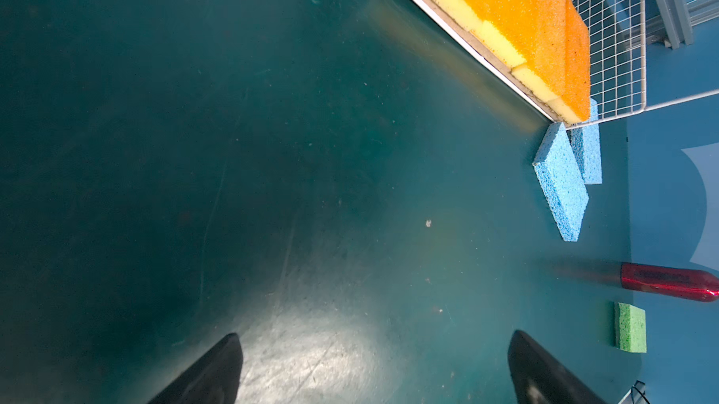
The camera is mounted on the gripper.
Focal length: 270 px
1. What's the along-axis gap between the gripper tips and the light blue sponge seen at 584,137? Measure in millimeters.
283mm
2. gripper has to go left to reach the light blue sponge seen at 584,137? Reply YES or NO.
NO
